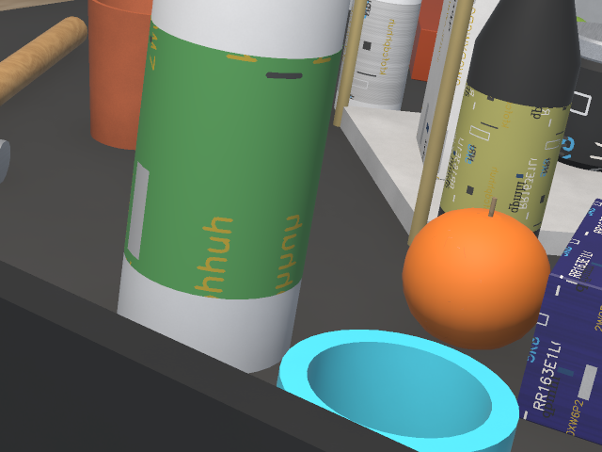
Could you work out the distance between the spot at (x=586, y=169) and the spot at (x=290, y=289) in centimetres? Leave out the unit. 39.8
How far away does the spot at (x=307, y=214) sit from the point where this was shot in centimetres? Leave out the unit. 59.5
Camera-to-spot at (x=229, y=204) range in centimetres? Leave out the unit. 56.6
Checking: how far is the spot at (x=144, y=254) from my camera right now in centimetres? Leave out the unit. 59.0
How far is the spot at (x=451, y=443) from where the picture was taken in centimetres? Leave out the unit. 48.1
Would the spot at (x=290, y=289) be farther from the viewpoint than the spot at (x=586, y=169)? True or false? False.
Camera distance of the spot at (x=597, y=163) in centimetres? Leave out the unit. 92.4
